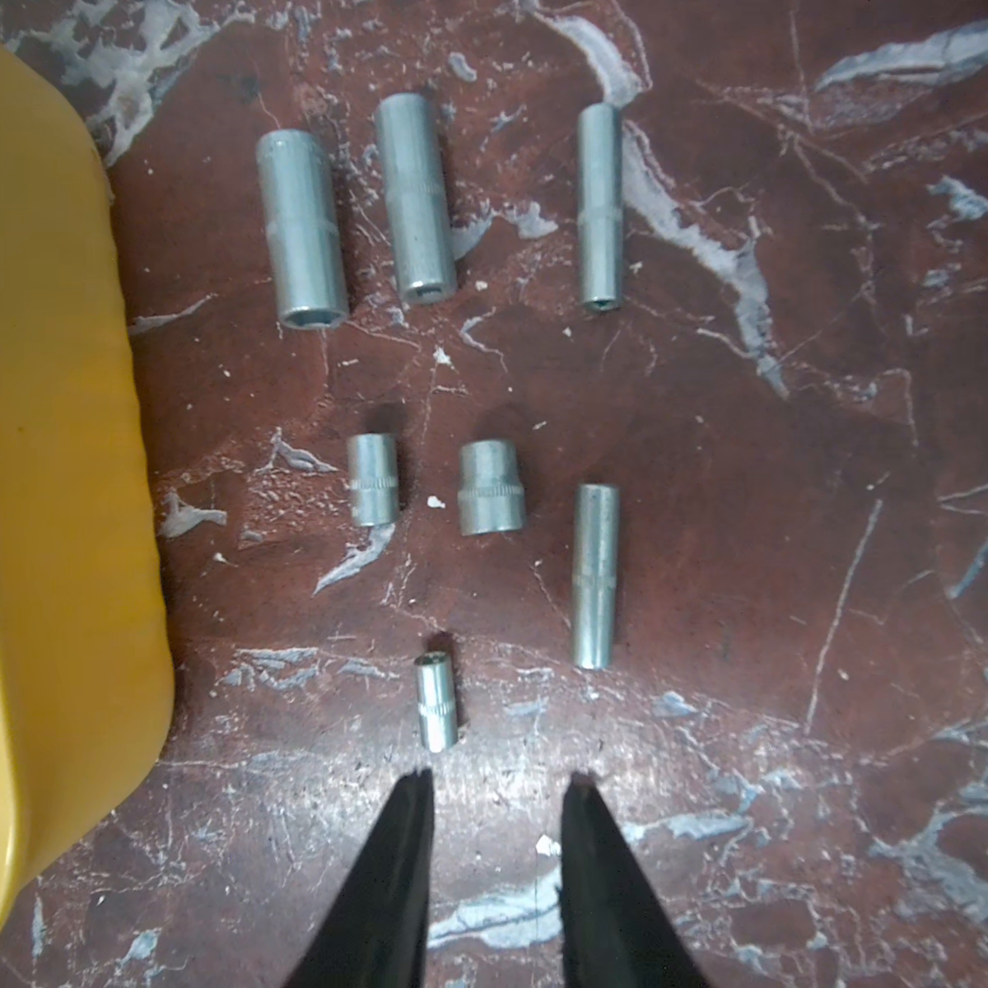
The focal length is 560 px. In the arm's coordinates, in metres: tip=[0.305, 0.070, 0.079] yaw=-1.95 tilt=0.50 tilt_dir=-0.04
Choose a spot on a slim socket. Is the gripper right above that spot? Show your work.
Slim socket: pixel (594, 581)
Going straight down, the gripper lands at: (537, 672)
Offset right in the image ≈ 0.017 m
Offset up in the image ≈ 0.027 m
Image right, in the arm's axes = (cos(yaw), sin(yaw)) = (cos(-1.95), sin(-1.95)) = (-0.370, -0.929)
Image up, in the arm's axes = (-sin(yaw), cos(yaw)) = (0.929, -0.370)
Move = offset right × image right + offset up × image up = 0.017 × (-0.370, -0.929) + 0.027 × (0.929, -0.370) = (0.019, -0.026) m
Goal = tip + move = (0.305, 0.070) + (0.019, -0.026) = (0.324, 0.044) m
Length of the move = √(0.019² + (-0.026)²) = 0.032 m
Lined up (within 0.02 m)? 0.032 ≥ 0.02, so no
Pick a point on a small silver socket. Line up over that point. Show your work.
Small silver socket: pixel (375, 468)
Going straight down, the gripper lands at: (537, 672)
Offset right in the image ≈ -0.045 m
Offset up in the image ≈ 0.055 m
Image right, in the arm's axes = (cos(yaw), sin(yaw)) = (cos(-1.95), sin(-1.95)) = (-0.370, -0.929)
Image up, in the arm's axes = (-sin(yaw), cos(yaw)) = (0.929, -0.370)
Move = offset right × image right + offset up × image up = -0.045 × (-0.370, -0.929) + 0.055 × (0.929, -0.370) = (0.068, 0.021) m
Goal = tip + move = (0.305, 0.070) + (0.068, 0.021) = (0.373, 0.091) m
Length of the move = √(0.068² + 0.021²) = 0.071 m
Lined up already (within 0.02 m)? 0.071 ≥ 0.02, so no
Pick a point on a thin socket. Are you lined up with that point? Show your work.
Thin socket: pixel (407, 138)
Going straight down, the gripper lands at: (537, 672)
Offset right in the image ≈ -0.033 m
Offset up in the image ≈ 0.137 m
Image right, in the arm's axes = (cos(yaw), sin(yaw)) = (cos(-1.95), sin(-1.95)) = (-0.370, -0.929)
Image up, in the arm's axes = (-sin(yaw), cos(yaw)) = (0.929, -0.370)
Move = offset right × image right + offset up × image up = -0.033 × (-0.370, -0.929) + 0.137 × (0.929, -0.370) = (0.139, -0.020) m
Goal = tip + move = (0.305, 0.070) + (0.139, -0.020) = (0.444, 0.050) m
Length of the move = √(0.139² + (-0.020)²) = 0.140 m
Lined up (within 0.02 m)? 0.140 ≥ 0.02, so no
